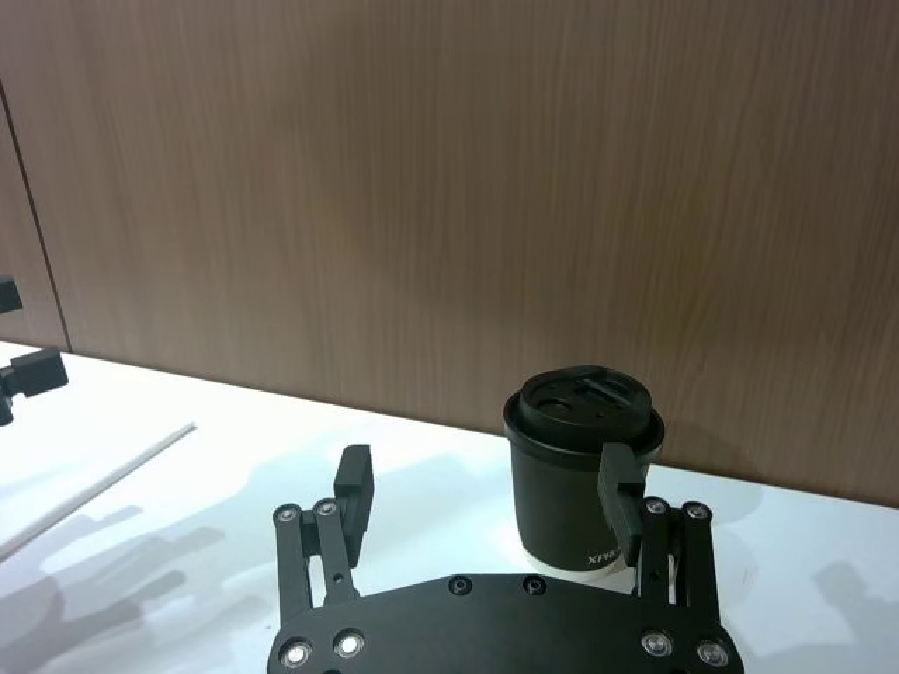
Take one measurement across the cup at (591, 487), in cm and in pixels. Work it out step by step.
True size ≈ 12.2 cm
Endpoints: (576, 366), (602, 574)
Size in the image = √((602 − 576)² + (574 − 366)²) = 210 px
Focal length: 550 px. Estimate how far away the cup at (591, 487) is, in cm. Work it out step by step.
Depth = focal length × true size ÷ size in the image = 550 × 12.2 ÷ 210 = 32.0 cm
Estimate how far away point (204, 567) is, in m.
0.332
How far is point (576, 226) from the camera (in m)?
0.395
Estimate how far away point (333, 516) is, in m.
0.148
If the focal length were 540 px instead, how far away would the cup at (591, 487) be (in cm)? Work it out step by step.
Depth = focal length × true size ÷ size in the image = 540 × 12.2 ÷ 210 = 31.4 cm
